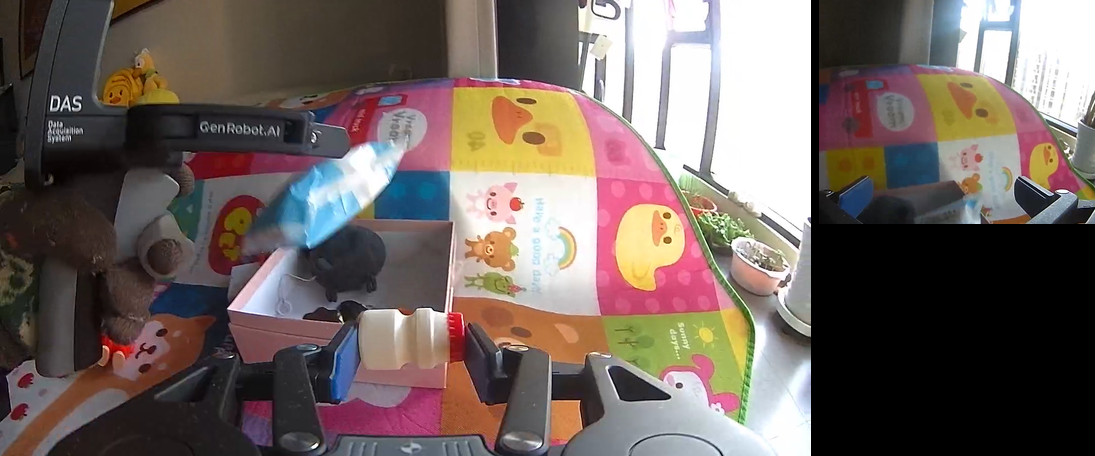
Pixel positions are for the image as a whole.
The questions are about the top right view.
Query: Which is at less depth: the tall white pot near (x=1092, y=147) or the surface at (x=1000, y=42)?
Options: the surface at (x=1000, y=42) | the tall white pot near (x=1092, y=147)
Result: the tall white pot near (x=1092, y=147)
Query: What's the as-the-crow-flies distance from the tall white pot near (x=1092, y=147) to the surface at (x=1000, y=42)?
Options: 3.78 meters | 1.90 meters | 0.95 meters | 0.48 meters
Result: 1.90 meters
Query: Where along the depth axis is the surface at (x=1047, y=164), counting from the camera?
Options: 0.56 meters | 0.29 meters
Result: 0.56 meters
